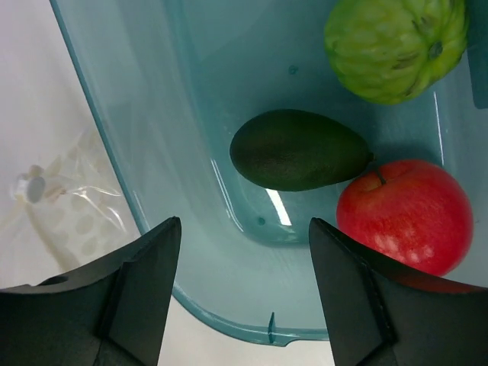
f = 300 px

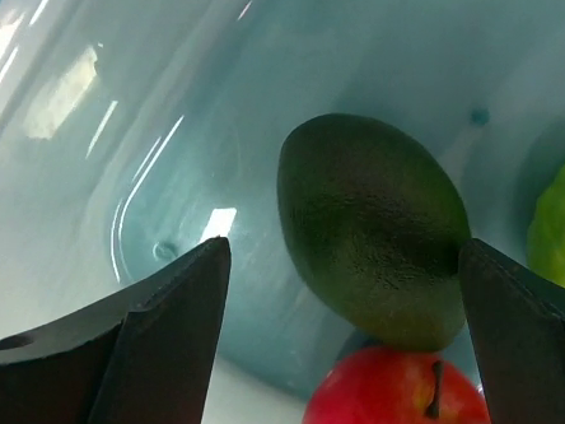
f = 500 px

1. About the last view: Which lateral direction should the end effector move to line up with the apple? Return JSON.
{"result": "right"}
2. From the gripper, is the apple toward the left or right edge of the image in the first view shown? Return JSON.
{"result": "right"}
